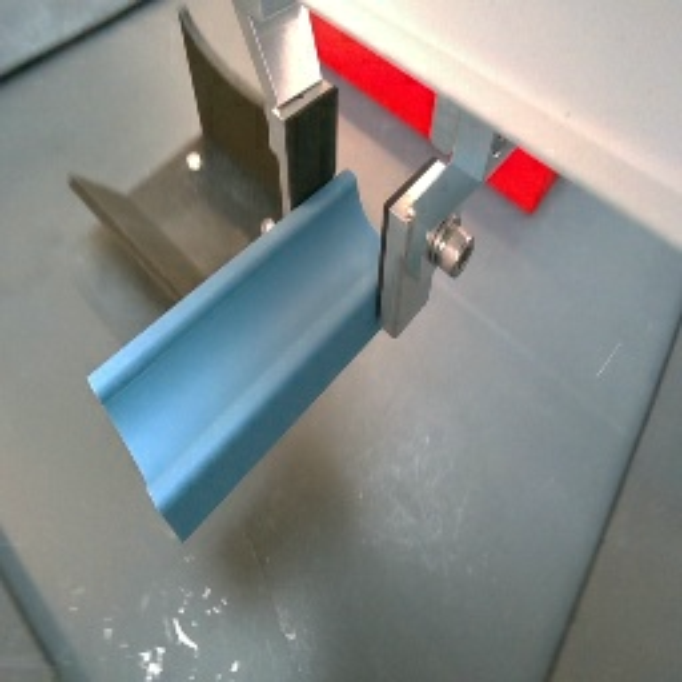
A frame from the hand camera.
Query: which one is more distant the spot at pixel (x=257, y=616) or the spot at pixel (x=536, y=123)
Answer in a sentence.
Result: Checking the spot at pixel (x=257, y=616) against the spot at pixel (x=536, y=123), the farther from the camera turns out to be the spot at pixel (x=257, y=616).
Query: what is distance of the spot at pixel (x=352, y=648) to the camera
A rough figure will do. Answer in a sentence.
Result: The depth of the spot at pixel (x=352, y=648) is 185 mm.
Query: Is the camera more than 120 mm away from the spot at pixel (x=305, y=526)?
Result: Yes.
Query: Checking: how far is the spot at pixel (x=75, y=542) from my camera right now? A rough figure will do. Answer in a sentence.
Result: The distance between the camera and the spot at pixel (x=75, y=542) comes out to 201 mm.
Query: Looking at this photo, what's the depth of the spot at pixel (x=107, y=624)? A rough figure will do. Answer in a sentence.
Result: In camera coordinates, the spot at pixel (x=107, y=624) has a depth of 187 mm.
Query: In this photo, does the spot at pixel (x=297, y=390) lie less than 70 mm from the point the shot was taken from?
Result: No.
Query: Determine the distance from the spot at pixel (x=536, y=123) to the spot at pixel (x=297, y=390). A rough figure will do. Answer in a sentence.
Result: From the spot at pixel (x=536, y=123) to the spot at pixel (x=297, y=390) it is 82 mm.
